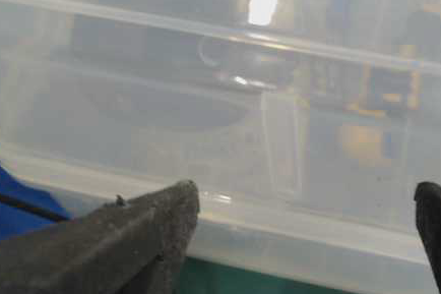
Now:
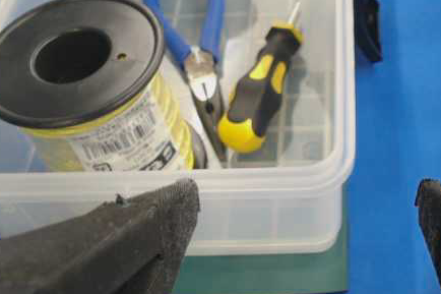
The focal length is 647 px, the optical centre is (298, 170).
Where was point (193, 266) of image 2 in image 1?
[283, 290]
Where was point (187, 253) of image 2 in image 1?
[279, 277]
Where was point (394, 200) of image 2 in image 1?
out of view
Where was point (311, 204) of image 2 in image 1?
out of view
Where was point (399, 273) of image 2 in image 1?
out of view
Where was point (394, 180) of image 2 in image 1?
out of view
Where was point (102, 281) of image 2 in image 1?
on the gripper
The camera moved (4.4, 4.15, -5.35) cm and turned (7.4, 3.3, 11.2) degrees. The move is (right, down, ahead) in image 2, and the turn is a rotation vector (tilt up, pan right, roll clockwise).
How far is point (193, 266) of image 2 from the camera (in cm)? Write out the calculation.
Match in image 1: (283, 290)
Lens distortion: small
With the camera's turn undone = (283, 290) rotated by (-7.4, -3.3, -11.2) degrees = (278, 383)
Disparity in y = 383 - 266 = 117 px
Pixels from centre = 383 - 170 = 213 px
Depth = (focal length * move down - pixels from centre * move ahead) / disparity = (647 * 4.15 - 213 * (-5.35)) / 117 = (2685.05 - (-1139.55)) / 117 = 3824.6 / 117 = 32.7 cm
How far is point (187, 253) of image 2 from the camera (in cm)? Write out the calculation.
Match in image 1: (279, 277)
Lens distortion: small
With the camera's turn undone = (279, 277) rotated by (-7.4, -3.3, -11.2) degrees = (271, 371)
Disparity in y = 371 - 253 = 118 px
Pixels from centre = 371 - 170 = 201 px
Depth = (focal length * move down - pixels from centre * move ahead) / disparity = (647 * 4.15 - 201 * (-5.35)) / 118 = (2685.05 - (-1075.35)) / 118 = 3760.4 / 118 = 31.9 cm
